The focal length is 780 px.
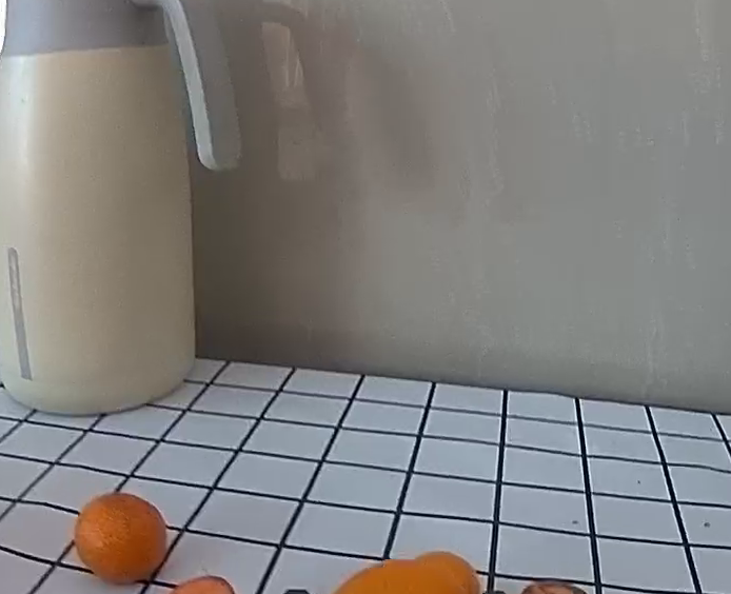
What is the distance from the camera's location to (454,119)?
1.633 feet

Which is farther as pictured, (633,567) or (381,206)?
(381,206)

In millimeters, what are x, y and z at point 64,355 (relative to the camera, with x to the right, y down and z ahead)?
(-175, 30, 433)

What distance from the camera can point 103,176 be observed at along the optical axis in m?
0.418

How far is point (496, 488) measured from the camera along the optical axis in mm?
390

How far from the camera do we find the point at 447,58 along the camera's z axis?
48.8 centimetres

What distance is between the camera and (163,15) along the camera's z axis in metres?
0.432

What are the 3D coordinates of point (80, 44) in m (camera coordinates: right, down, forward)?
(-0.156, -0.144, 0.401)

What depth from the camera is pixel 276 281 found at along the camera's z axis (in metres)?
0.551

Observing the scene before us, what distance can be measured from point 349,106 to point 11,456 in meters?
0.301

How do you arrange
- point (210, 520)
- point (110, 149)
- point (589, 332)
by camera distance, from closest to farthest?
point (210, 520), point (110, 149), point (589, 332)

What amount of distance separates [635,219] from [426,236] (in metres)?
0.138

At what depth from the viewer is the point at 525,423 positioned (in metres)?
0.460

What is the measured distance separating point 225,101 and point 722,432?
1.178 feet

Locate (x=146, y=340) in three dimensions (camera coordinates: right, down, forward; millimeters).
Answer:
(-130, 24, 454)

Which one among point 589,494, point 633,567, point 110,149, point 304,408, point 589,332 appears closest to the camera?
point 633,567

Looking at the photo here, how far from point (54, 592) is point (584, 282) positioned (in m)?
0.372

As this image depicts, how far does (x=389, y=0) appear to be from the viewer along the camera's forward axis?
485 millimetres

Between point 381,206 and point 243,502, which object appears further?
point 381,206

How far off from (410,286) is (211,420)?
165mm

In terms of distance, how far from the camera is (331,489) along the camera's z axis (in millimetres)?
385

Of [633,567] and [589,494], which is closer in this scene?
[633,567]

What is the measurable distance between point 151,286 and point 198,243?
0.364ft
